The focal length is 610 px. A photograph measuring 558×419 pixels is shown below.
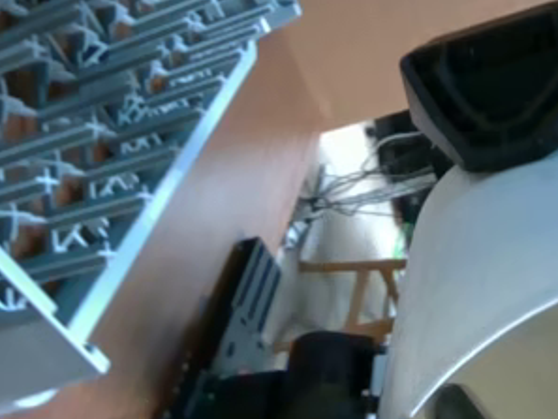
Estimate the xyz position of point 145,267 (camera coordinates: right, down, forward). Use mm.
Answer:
(-107, 48, 532)

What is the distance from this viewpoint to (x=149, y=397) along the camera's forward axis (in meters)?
0.501

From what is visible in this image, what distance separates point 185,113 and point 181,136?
2.3cm

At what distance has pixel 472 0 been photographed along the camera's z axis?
0.779 m

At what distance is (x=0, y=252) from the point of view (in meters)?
0.297

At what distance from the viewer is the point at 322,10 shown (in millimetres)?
845

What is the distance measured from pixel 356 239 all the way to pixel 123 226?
2737 millimetres

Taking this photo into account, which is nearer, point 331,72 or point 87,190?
point 87,190

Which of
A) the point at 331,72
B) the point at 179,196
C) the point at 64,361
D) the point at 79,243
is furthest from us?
the point at 331,72

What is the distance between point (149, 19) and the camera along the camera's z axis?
0.556 m

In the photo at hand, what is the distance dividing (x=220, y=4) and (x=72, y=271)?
33.5 cm

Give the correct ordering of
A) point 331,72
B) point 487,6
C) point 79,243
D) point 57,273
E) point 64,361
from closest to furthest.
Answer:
1. point 64,361
2. point 57,273
3. point 79,243
4. point 487,6
5. point 331,72

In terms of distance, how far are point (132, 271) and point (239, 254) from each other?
0.158m

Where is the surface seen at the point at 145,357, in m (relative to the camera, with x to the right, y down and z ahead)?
(-0.102, 0.117, 0.505)

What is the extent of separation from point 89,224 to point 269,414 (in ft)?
0.636

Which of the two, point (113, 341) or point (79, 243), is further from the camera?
point (113, 341)

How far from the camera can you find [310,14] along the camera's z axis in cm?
85.2

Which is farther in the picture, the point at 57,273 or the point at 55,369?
the point at 57,273

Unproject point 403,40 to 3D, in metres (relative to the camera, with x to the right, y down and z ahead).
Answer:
(0.173, -0.236, 0.834)

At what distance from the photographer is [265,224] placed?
72.2cm

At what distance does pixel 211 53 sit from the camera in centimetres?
58.1

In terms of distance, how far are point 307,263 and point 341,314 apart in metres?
0.378

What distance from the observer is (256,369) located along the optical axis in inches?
23.79
